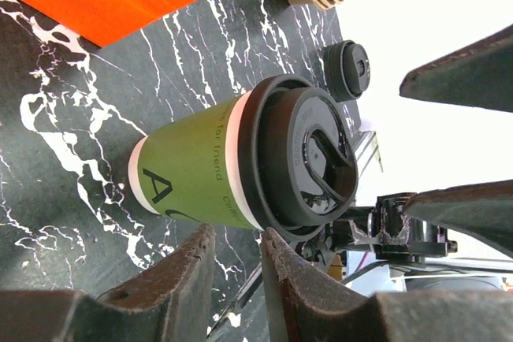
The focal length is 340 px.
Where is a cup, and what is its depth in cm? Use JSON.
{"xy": [247, 165], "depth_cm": 15.4}
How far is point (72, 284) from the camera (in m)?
0.196
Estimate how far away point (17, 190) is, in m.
0.176
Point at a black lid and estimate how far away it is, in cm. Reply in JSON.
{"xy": [347, 59], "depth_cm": 50.3}
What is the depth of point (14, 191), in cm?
17.5
